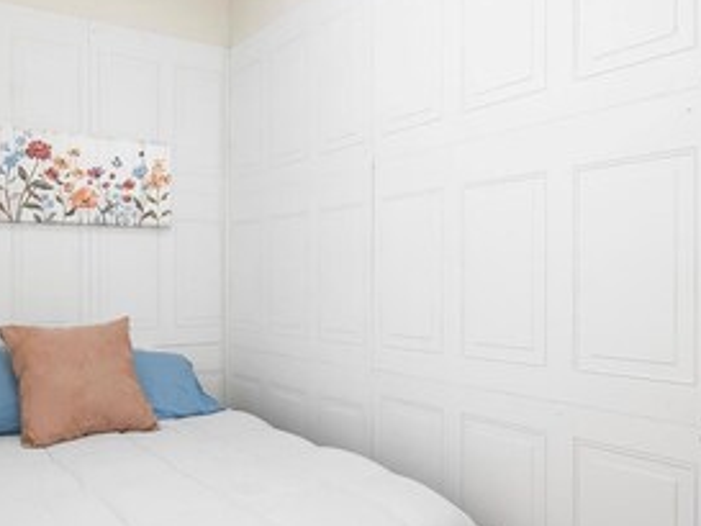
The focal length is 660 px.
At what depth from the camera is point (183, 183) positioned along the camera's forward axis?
3368mm

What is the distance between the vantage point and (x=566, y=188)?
194cm

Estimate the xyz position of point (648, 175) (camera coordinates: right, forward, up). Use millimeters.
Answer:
(717, 1775, 208)

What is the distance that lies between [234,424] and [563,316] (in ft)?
4.39

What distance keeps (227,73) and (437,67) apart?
157 centimetres

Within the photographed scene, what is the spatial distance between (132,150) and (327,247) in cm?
116

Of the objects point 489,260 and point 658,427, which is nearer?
point 658,427

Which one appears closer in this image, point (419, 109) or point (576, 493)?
point (576, 493)

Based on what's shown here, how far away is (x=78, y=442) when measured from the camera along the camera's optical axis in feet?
7.31

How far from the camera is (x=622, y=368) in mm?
1798

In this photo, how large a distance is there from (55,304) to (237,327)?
91 cm

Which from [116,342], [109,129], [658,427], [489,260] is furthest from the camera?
[109,129]

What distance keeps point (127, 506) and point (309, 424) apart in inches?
50.5

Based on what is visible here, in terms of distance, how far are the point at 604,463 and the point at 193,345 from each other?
6.99 ft

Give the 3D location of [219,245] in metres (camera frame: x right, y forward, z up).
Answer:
(-0.72, 3.48, 0.09)

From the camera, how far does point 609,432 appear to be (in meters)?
1.81

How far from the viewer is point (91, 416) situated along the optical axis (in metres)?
2.31

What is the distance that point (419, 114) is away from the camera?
2392mm

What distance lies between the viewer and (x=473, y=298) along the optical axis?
2.18 m

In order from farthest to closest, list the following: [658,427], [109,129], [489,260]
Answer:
[109,129] > [489,260] > [658,427]

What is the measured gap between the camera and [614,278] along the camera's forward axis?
5.99 ft

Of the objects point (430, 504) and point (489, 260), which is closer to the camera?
point (430, 504)

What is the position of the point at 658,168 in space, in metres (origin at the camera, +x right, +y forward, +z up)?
(0.73, 1.76, 0.22)
